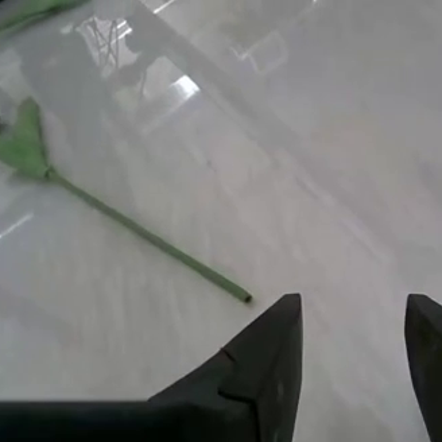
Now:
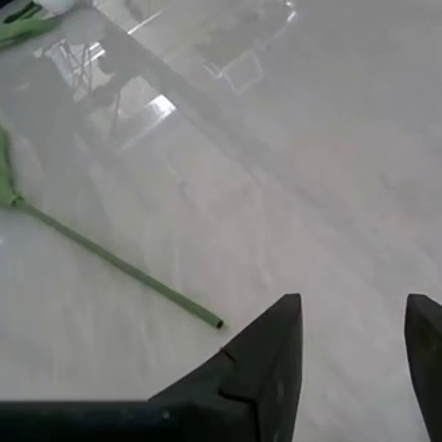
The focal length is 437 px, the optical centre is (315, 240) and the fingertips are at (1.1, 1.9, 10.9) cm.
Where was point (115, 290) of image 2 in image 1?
[145, 263]
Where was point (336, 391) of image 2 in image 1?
[366, 371]
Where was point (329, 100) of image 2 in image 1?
[354, 83]
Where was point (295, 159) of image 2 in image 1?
[318, 142]
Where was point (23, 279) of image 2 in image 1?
[53, 252]
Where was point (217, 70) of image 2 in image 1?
[242, 51]
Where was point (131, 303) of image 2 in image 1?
[160, 277]
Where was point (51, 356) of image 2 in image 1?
[80, 328]
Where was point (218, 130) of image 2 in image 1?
[241, 112]
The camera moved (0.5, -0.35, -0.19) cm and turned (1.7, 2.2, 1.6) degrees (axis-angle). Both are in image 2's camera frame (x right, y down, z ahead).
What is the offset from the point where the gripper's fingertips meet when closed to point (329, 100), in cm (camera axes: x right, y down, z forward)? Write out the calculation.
In image 1: (354, 83)
Lens distortion: small
Corrected for the turn = (354, 83) rotated by (-1.7, -2.2, -1.6) degrees = (333, 97)
Shift in x = 333 - 329 = 4 px, too small to triangulate
Estimated depth ≈ 24.2 cm
Right of the camera = (x - centre x) * depth / focal length = (329 - 315) * 24.2 / 437 = 0.8 cm
Down from the camera = (y - centre y) * depth / focal length = (100 - 240) * 24.2 / 437 = -7.8 cm
Offset = (right, down, depth) - fingertips = (0.8, -7.8, 24.2) - (1.1, 1.9, 10.9) = (-0.3, -9.7, 13.3) cm
Would closing now pinch that exact spot? no
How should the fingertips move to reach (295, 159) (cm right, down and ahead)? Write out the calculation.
In image 1: (318, 142)
Lens distortion: small
Corrected for the turn = (318, 142) rotated by (-1.7, -2.2, -1.6) degrees = (299, 156)
Shift in x = 299 - 295 = 4 px, too small to triangulate
Estimated depth ≈ 22.3 cm
Right of the camera = (x - centre x) * depth / focal length = (295 - 315) * 22.3 / 437 = -1.0 cm
Down from the camera = (y - centre y) * depth / focal length = (159 - 240) * 22.3 / 437 = -4.1 cm
Offset = (right, down, depth) - fingertips = (-1.0, -4.1, 22.3) - (1.1, 1.9, 10.9) = (-2.1, -6.0, 11.4) cm
Would closing now pinch that exact spot? no
